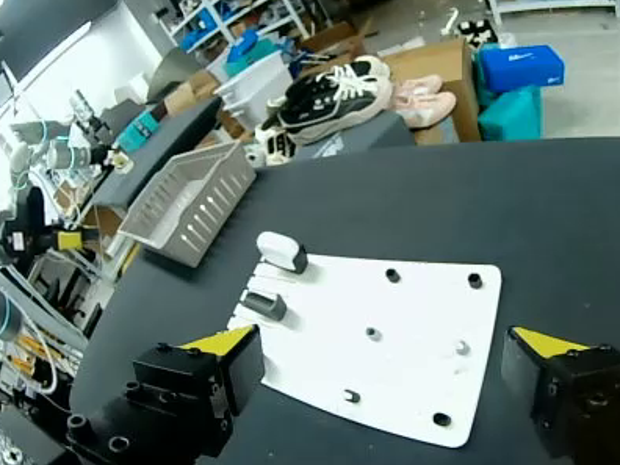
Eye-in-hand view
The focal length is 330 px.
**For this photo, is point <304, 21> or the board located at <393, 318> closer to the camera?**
The board located at <393, 318>.

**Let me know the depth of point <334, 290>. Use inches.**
13.5 inches.

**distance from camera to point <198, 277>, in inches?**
20.7 inches.

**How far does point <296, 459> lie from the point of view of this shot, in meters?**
0.254 meters.

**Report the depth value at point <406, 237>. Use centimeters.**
34.1 centimeters.

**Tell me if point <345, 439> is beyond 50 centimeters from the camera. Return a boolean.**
False

